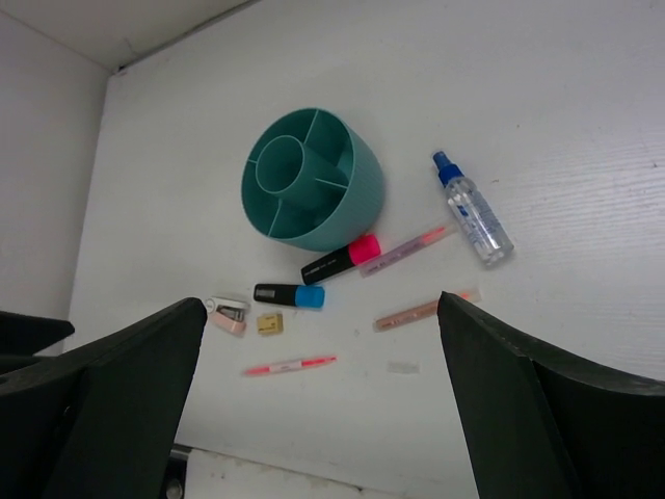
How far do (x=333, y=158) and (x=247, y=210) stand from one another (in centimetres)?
11.3

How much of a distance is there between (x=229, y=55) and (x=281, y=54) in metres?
0.121

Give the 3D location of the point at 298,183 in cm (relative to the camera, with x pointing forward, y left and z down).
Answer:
(40.4, 3.5, -6.7)

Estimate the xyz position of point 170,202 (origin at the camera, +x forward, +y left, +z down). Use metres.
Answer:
(0.687, 0.275, -0.084)

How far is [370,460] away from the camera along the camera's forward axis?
42.6 centimetres

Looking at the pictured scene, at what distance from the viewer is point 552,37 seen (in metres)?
0.417

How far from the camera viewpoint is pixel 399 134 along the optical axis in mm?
486

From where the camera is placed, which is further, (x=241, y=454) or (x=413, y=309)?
(x=241, y=454)

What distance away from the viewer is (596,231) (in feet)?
1.191

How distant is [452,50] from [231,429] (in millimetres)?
540

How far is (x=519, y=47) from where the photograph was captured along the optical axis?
1.420 ft

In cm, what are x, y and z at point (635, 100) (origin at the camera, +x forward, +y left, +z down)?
(36.8, -27.3, -13.8)

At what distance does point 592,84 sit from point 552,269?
0.183 metres

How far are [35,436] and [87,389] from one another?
0.046 feet

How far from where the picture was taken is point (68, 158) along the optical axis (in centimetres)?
83.6

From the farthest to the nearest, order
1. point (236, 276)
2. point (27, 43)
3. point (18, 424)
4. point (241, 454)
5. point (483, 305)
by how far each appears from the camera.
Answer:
point (27, 43), point (236, 276), point (241, 454), point (483, 305), point (18, 424)

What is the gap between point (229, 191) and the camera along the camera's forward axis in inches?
24.39

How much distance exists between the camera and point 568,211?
37.8cm

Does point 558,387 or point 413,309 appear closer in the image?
point 558,387

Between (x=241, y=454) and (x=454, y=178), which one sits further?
(x=241, y=454)

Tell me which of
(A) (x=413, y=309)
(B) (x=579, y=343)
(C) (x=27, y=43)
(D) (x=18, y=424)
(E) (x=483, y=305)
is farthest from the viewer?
(C) (x=27, y=43)

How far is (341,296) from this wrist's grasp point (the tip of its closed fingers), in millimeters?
336

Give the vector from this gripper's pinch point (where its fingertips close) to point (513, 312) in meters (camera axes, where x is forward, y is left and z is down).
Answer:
(0.235, -0.174, 0.037)

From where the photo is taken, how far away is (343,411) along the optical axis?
45.3cm

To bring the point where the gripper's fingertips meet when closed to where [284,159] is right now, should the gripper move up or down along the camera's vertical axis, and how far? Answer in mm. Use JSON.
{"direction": "up", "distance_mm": 118}

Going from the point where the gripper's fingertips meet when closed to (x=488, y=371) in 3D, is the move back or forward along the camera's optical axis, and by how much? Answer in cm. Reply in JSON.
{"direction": "back", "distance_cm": 4.8}

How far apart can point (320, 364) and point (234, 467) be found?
0.180m
